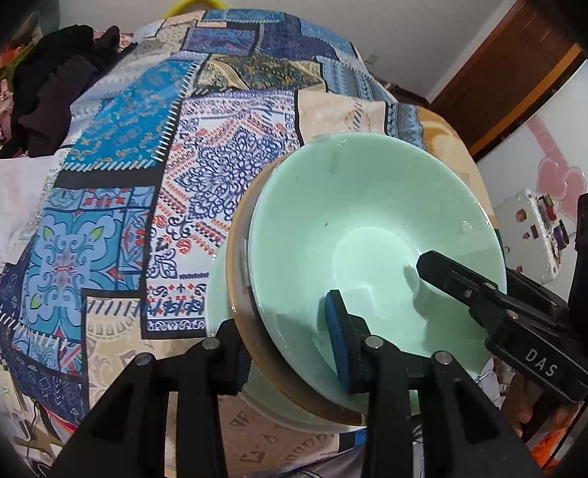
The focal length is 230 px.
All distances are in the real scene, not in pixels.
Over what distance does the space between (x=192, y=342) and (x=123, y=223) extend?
0.422 feet

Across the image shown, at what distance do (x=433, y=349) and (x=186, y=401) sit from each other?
142 millimetres

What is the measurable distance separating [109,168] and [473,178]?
57.6cm

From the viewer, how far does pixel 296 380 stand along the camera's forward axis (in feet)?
0.251

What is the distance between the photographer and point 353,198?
0.143 metres

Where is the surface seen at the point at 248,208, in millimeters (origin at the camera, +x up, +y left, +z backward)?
(14, 21, -104)

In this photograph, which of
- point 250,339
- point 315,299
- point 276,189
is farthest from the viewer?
point 315,299

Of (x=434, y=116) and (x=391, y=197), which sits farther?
(x=434, y=116)

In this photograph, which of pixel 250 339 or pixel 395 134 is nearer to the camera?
pixel 250 339

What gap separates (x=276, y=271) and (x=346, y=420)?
0.071 metres

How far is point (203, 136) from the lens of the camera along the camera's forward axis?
10.05 inches

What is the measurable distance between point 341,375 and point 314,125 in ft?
1.000

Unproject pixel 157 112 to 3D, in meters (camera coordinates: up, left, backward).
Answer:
(0.175, 0.190, -0.250)

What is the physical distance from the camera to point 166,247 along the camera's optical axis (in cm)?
18.2

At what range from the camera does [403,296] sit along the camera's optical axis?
0.457ft

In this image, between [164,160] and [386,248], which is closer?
[386,248]

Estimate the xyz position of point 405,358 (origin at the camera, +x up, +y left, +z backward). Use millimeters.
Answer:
(-40, -37, -65)

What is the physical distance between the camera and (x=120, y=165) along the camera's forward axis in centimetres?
20.5

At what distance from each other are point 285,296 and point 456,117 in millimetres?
2266

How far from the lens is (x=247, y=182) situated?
8.61 inches

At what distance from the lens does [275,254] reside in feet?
0.345

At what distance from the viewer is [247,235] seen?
0.320ft

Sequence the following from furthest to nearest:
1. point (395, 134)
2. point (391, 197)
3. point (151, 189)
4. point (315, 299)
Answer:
point (395, 134) > point (151, 189) > point (391, 197) > point (315, 299)
